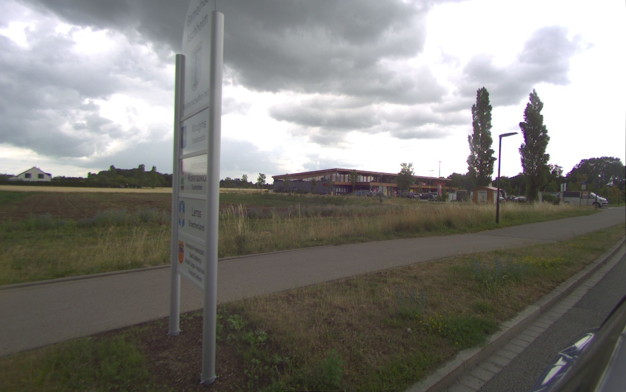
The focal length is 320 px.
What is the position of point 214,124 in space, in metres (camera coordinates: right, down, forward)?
(-0.67, -0.46, 2.29)

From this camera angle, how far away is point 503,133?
14.8 m

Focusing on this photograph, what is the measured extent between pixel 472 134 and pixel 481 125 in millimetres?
1949

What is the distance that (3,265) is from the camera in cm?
601

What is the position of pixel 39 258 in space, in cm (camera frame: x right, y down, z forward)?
(-594, 141, 715)

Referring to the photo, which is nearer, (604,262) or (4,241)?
(604,262)

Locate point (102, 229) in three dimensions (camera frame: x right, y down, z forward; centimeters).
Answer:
(-829, 145, 1300)

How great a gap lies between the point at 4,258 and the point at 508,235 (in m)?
14.1

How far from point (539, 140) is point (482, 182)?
9505 mm

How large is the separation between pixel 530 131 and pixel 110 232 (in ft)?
165

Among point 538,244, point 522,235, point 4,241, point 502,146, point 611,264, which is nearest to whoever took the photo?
point 611,264

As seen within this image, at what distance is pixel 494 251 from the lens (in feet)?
24.0

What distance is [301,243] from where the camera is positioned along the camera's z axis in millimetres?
8331

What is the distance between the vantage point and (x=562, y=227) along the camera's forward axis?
45.2ft

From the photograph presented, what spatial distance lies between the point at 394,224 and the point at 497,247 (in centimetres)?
368

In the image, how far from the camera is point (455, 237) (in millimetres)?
10538

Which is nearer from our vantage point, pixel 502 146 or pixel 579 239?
pixel 579 239

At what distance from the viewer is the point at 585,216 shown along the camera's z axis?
2131 cm

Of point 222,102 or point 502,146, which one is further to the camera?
point 502,146

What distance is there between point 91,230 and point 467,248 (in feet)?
43.7

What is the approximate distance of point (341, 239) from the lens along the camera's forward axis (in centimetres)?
923

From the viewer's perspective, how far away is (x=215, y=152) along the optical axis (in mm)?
2245

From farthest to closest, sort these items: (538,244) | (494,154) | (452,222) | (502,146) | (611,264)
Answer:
(494,154)
(502,146)
(452,222)
(538,244)
(611,264)
